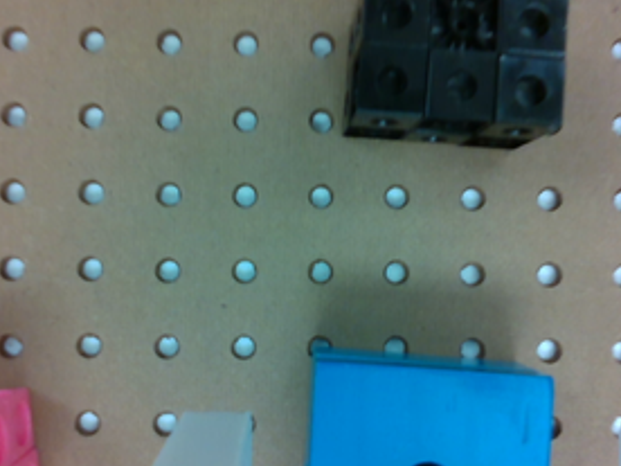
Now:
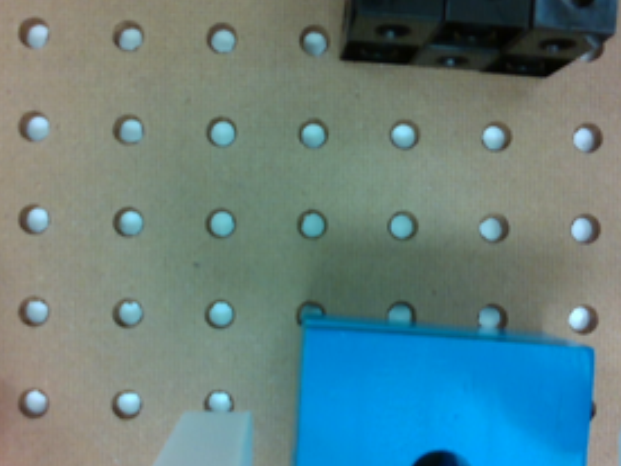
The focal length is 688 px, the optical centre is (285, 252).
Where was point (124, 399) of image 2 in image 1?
[163, 419]
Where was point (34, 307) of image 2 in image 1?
[89, 341]
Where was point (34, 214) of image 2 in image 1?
[90, 265]
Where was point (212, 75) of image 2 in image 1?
[237, 149]
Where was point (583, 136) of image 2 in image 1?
[546, 196]
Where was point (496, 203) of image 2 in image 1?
[473, 253]
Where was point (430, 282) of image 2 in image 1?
[420, 320]
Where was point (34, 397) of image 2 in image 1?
[88, 417]
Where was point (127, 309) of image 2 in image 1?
[165, 343]
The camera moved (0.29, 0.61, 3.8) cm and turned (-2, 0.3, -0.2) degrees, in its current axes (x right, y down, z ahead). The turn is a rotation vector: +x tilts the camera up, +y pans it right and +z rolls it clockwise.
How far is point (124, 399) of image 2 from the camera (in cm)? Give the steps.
Match in image 1: (163, 419)
Lens distortion: small
With the camera's turn undone = (163, 419) rotated by (2, -0.3, 0.2) degrees = (160, 393)
Disparity in x = 160 - 124 = 36 px
Pixels from centre = 160 - 285 = -125 px
Depth = (focal length * move right - pixels from centre * move ahead) / disparity = (688 * 0.29 - (-125) * 3.8) / 36 = (199.52 - (-475)) / 36 = 674.52 / 36 = 18.7 cm
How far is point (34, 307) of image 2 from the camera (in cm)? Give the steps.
Match in image 1: (89, 341)
Lens distortion: small
With the camera's turn undone = (89, 341) rotated by (2, -0.3, 0.2) degrees = (86, 316)
Disparity in x = 86 - 34 = 52 px
Pixels from centre = 86 - 285 = -199 px
Depth = (focal length * move right - pixels from centre * move ahead) / disparity = (688 * 0.29 - (-199) * 3.8) / 52 = (199.52 - (-756.2)) / 52 = 955.72 / 52 = 18.4 cm
